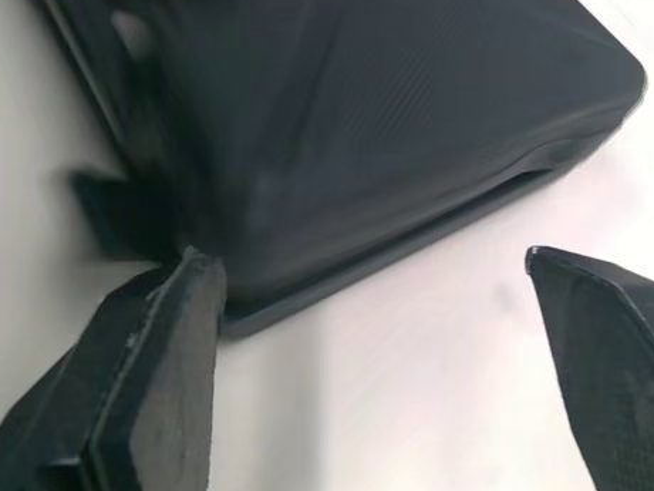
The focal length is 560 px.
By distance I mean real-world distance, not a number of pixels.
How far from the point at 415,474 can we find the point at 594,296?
108 mm

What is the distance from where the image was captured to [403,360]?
0.603ft

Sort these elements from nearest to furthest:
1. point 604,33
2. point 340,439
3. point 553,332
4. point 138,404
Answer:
point 138,404 → point 553,332 → point 340,439 → point 604,33

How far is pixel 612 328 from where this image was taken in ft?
0.239

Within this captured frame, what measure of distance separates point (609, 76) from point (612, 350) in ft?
0.529

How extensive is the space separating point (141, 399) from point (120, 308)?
0.055ft

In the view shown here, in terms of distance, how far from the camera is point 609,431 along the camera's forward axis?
75 mm

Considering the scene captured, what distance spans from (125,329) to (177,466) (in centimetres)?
1.7

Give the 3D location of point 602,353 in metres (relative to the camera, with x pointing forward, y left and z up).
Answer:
(0.076, -0.037, -0.015)

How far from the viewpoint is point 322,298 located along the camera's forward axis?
18.6cm

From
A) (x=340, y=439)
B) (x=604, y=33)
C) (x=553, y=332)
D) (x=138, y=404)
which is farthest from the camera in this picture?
(x=604, y=33)

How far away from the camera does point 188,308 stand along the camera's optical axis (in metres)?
0.076

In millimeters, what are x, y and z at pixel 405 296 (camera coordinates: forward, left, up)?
(195, -27, -18)

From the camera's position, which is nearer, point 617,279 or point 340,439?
point 617,279

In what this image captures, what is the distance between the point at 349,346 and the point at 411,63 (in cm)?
9.1

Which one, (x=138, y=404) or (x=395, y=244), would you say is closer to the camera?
(x=138, y=404)

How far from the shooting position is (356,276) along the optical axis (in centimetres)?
18.8

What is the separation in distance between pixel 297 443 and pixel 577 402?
10.2 centimetres

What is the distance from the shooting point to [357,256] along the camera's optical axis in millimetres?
175

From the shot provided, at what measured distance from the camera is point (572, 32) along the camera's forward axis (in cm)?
20.6

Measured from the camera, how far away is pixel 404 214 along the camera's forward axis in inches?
6.22

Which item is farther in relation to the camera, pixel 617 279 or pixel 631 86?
pixel 631 86

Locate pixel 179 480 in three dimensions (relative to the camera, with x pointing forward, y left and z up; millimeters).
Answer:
(70, 18, -28)
